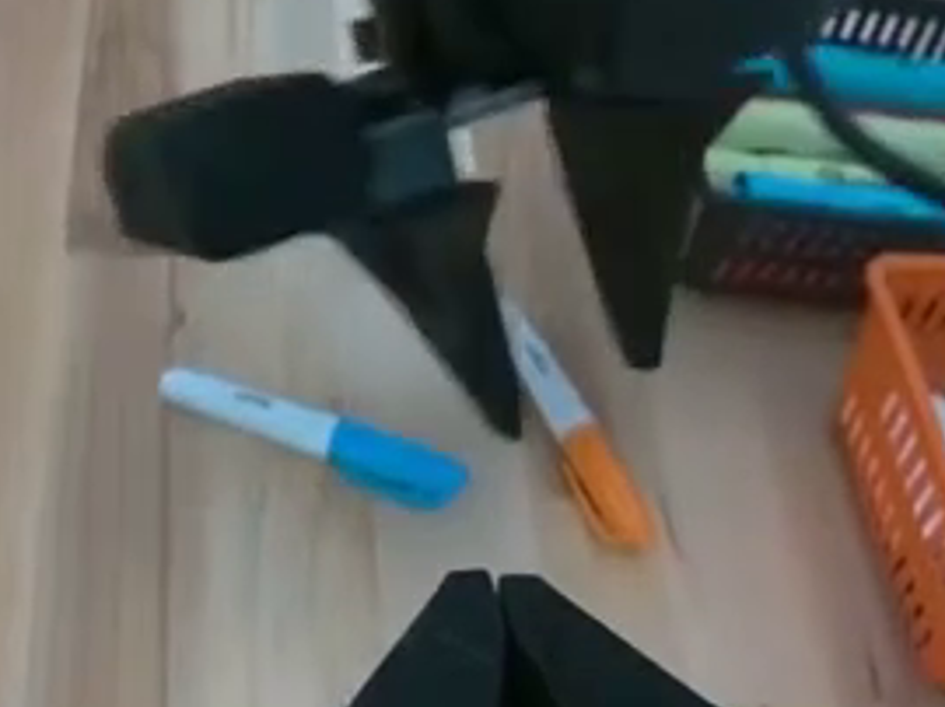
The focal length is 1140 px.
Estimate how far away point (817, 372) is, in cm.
34.9
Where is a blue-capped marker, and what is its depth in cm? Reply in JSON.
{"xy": [376, 460], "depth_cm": 30.5}
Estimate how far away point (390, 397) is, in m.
0.325
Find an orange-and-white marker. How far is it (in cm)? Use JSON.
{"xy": [603, 491], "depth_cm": 31.0}
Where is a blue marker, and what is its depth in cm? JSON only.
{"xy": [866, 78], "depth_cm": 37.7}
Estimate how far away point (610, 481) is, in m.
0.313
